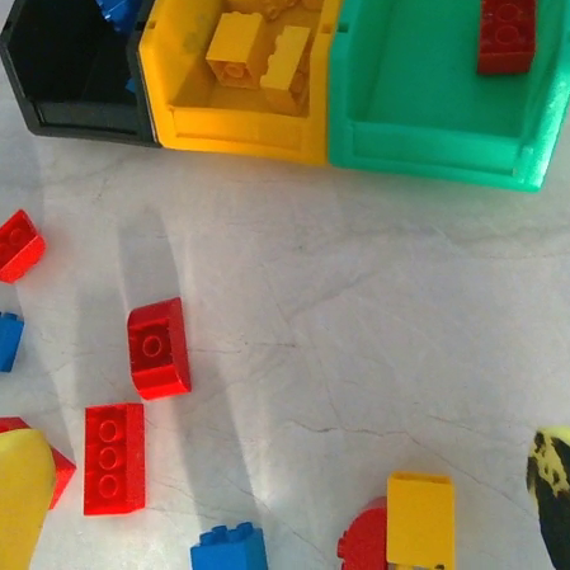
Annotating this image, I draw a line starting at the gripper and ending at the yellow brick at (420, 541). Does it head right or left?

right

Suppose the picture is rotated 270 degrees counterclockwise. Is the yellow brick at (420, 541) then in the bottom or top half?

bottom

